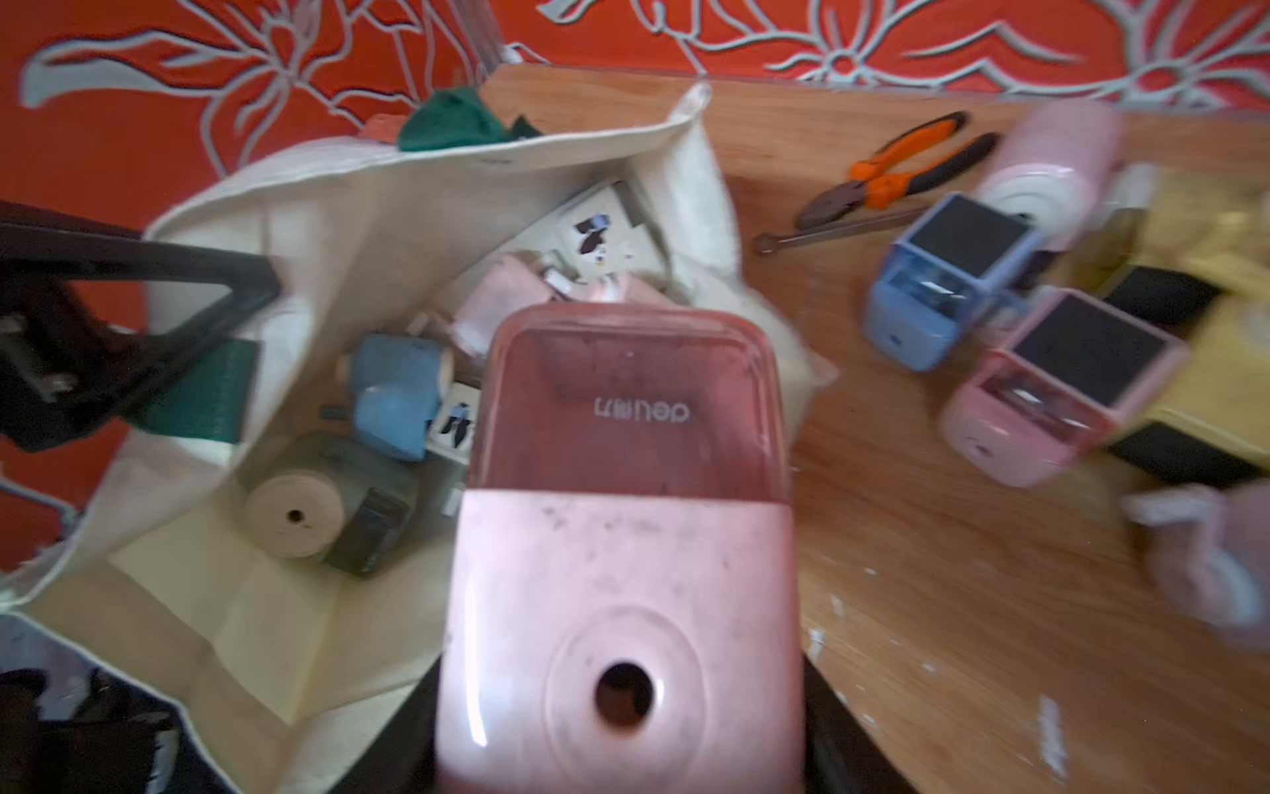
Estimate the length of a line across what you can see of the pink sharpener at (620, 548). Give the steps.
Actual size ~ 5.0 cm
Edge pixels: (456, 548), (792, 548)
Size in pixels = 792 - 456 = 336 px
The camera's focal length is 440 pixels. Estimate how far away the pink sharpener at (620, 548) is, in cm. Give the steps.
Depth = focal length * actual size / size in pixels = 440 * 5.0 / 336 = 6.5 cm
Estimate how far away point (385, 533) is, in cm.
27.7
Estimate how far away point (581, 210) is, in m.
0.329
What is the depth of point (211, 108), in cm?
47.1
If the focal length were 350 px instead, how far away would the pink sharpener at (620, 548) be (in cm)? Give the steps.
Depth = focal length * actual size / size in pixels = 350 * 5.0 / 336 = 5.2 cm
